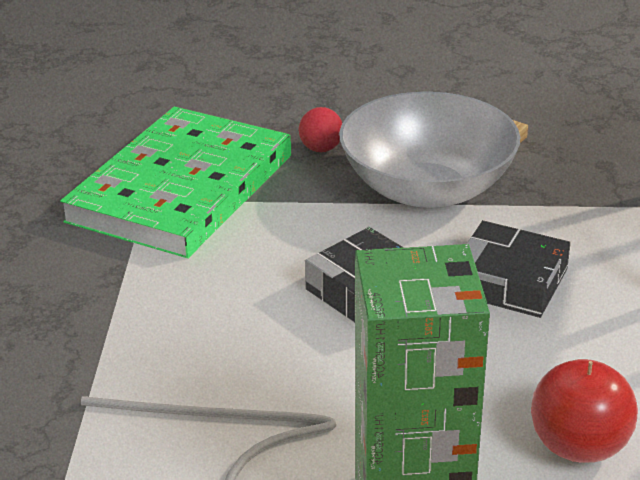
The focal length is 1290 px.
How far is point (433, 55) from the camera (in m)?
1.41
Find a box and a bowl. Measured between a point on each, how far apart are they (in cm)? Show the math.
Box: at (518, 266), depth ≈ 103.3 cm
Bowl: at (429, 146), depth ≈ 122.4 cm
Difference across the image ≈ 12.3 cm
Depth difference = 122.4 − 103.3 = 19.1 cm
Distance = √(difference across the image² + depth difference²) = √(12.3² + 19.1²) = 22.7 cm
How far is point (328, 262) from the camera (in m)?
1.04
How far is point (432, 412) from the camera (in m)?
0.76
